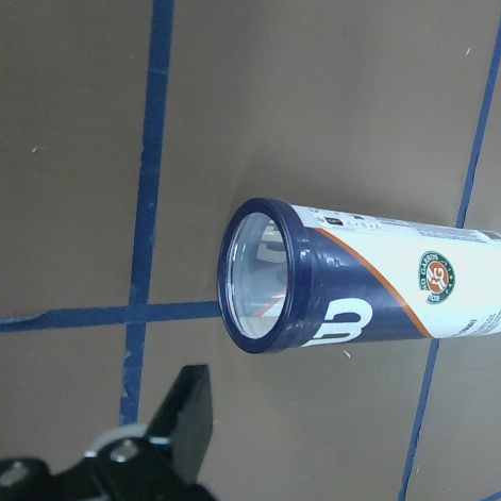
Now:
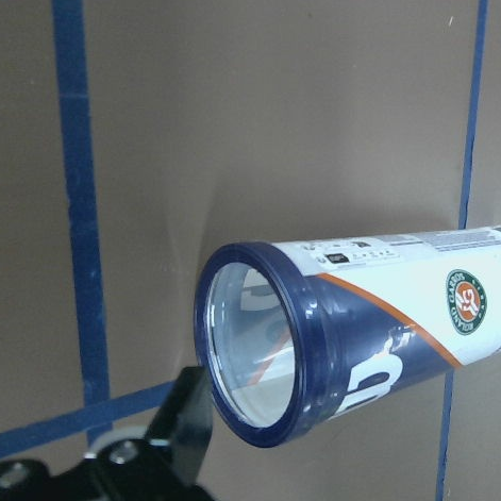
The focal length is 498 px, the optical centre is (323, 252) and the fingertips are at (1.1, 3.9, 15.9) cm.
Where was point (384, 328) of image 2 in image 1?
[361, 279]
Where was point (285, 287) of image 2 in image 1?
[288, 231]
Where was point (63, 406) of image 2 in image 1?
[113, 300]
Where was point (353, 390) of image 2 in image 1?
[329, 320]
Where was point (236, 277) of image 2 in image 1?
[258, 227]
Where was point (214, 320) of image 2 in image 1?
[235, 256]
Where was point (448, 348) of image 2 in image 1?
[414, 310]
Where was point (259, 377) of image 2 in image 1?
[263, 311]
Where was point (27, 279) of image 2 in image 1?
[104, 199]
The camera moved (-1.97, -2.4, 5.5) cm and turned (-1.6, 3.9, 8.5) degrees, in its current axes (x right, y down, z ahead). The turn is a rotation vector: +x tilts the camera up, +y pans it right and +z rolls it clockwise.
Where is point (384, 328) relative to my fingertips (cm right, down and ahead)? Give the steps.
Same point in image 1: (361, 279)
Lens distortion: small
With the camera's turn undone = (361, 279) rotated by (1.6, -3.9, -8.5) degrees = (330, 262)
Disparity in y = 262 - 328 = -66 px
Pixels from centre = 262 - 252 = 10 px
Depth = (focal length · move down - pixels from centre · move ahead) / disparity = (498 · (-2.4) - 10 · 5.5) / (-66) = (-1195.2 - 55) / (-66) = -1250.2 / (-66) = 18.9 cm
Right of the camera = (x - centre x) · depth / focal length = (384 - 323) · 18.9 / 498 = 2.3 cm
Down from the camera = (y - centre y) · depth / focal length = (328 - 252) · 18.9 / 498 = 2.9 cm
From the fingertips = (right, down, depth) - fingertips = (2.3, 2.9, 18.9) - (1.1, 3.9, 15.9) = (1.2, -1.0, 3.0) cm
Between the fingers? no
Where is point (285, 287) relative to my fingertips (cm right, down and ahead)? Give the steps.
Same point in image 1: (288, 231)
Lens distortion: small
With the camera's turn undone = (288, 231) rotated by (1.6, -3.9, -8.5) degrees = (250, 225)
Disparity in y = 225 - 287 = -62 px
Pixels from centre = 225 - 252 = -27 px
Depth = (focal length · move down - pixels from centre · move ahead) / disparity = (498 · (-2.4) - (-27) · 5.5) / (-62) = (-1195.2 - (-148.5)) / (-62) = -1046.7 / (-62) = 16.9 cm
Right of the camera = (x - centre x) · depth / focal length = (285 - 323) · 16.9 / 498 = -1.3 cm
Down from the camera = (y - centre y) · depth / focal length = (287 - 252) · 16.9 / 498 = 1.2 cm
From the fingertips = (right, down, depth) - fingertips = (-1.3, 1.2, 16.9) - (1.1, 3.9, 15.9) = (-2.4, -2.7, 1.0) cm
Between the fingers? no
